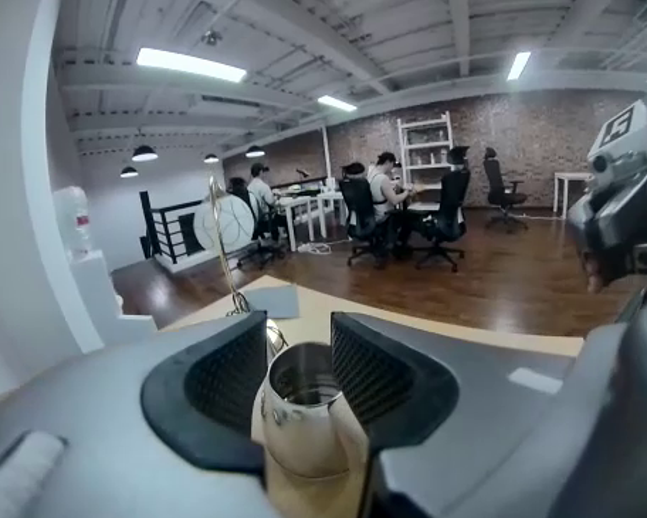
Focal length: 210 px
Can you tell if the teapot located at [308, 412] is more than 0.4 m away from the camera? Answer yes or no.
=> No
I'm trying to tell which is farther from the camera, the point at [239, 220] or the point at [142, 108].
=> point at [142, 108]
How far away does the point at [399, 247] sit from the point where this was shot (m)?
=> 2.80
what is distance between the teapot located at [308, 412] and the point at [203, 261]
[m]
=> 3.49
Depth check: is the point at [203, 261] in front of the point at [135, 320] from the camera's point of view? Answer yes or no.
=> No
Depth estimate for the point at [422, 84], please. [m]
=> 3.56
How far from the camera would you say the point at [227, 145] is (m)?
=> 4.56
Q: distance between the point at [135, 320] and the point at [239, 220] (m)?
=> 1.35
